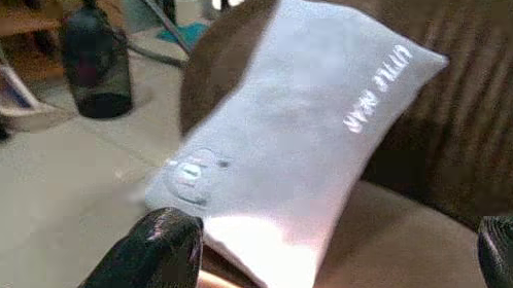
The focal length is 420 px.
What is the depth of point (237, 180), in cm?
49.1
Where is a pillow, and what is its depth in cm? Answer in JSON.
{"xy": [267, 169], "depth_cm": 49.2}
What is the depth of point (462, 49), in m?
0.66
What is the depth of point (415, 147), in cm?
71.3
